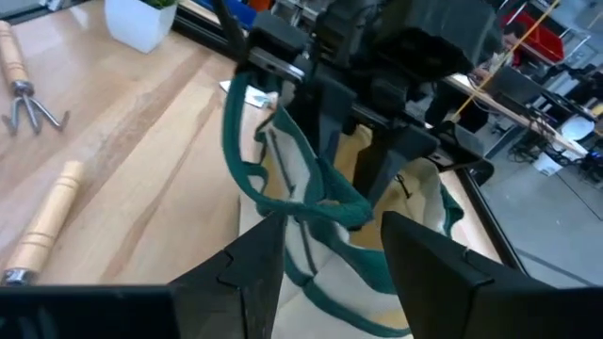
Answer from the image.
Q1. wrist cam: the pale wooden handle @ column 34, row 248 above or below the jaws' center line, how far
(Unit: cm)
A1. 5.6 cm down

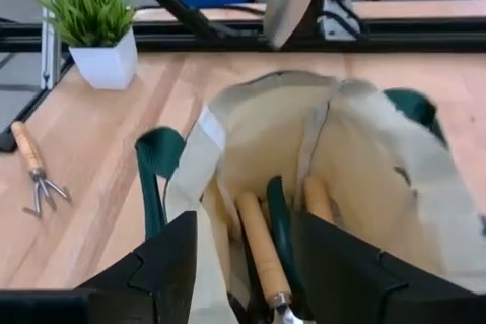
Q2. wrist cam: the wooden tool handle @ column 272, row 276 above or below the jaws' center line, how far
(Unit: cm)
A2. 8.6 cm down

